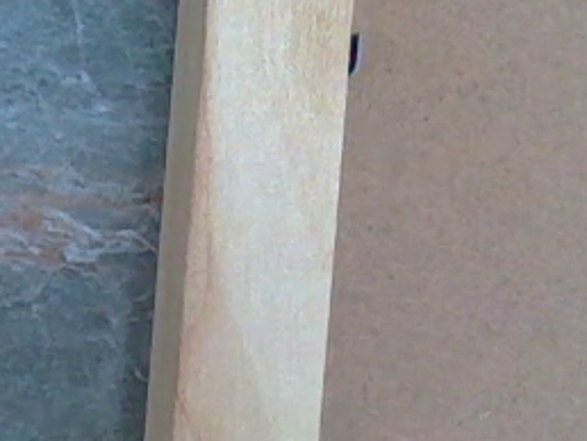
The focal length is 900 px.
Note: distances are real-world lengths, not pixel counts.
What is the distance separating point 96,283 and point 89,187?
0.010 metres

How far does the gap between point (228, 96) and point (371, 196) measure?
2.3 centimetres

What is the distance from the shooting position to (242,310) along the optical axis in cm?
9.4

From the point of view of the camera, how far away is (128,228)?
98 mm

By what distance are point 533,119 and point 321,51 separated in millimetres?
32

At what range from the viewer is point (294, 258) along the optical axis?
0.098m

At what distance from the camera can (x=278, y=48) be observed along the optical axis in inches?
3.83

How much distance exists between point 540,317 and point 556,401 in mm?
11

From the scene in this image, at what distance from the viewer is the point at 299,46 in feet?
0.324

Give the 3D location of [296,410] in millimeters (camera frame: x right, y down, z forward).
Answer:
(0, 21, 97)

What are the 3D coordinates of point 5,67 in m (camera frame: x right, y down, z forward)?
(-0.031, -0.016, 0.095)

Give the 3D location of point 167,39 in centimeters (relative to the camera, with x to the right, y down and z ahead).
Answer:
(-1.4, -2.0, 10.1)

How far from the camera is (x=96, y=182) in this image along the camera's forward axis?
3.83 inches

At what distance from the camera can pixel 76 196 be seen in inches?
3.79

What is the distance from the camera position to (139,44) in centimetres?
10.0

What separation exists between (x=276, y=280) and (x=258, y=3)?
0.095ft

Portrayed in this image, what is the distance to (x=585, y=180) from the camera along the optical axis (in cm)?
12.0
